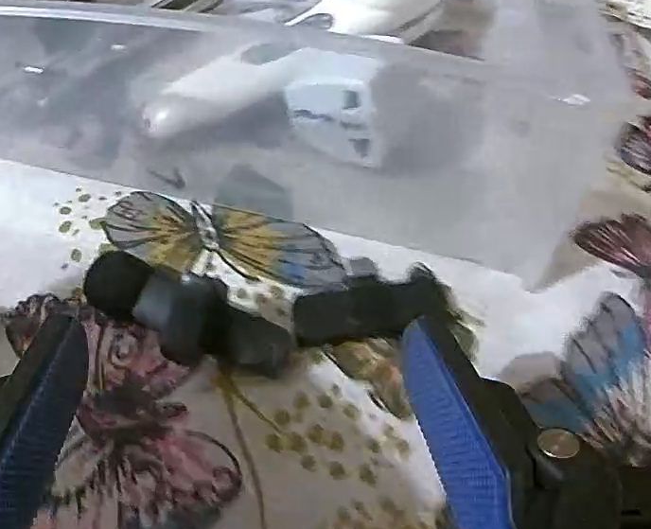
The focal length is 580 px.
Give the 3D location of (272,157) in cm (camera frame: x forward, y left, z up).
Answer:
(16.3, 1.5, 3.0)

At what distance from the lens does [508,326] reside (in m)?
0.169

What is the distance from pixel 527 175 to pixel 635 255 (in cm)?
7.2

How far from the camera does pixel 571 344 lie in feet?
0.544

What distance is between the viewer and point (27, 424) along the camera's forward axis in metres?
0.079

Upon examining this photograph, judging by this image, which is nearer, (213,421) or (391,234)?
(213,421)

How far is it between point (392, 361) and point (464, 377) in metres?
0.063

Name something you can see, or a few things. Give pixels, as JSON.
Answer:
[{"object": "clear plastic box", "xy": [448, 201]}]

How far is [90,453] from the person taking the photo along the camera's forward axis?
13.9cm

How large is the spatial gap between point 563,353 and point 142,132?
143 mm

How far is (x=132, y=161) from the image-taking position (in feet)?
0.587

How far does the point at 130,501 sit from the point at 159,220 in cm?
9.0

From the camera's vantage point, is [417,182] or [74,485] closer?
[74,485]

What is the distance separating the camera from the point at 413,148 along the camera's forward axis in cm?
14.8

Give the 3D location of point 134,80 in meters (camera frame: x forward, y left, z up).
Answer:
(0.149, 0.052, 0.050)

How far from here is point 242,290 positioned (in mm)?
170

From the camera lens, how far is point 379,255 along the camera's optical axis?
0.181 meters

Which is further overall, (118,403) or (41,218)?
(41,218)
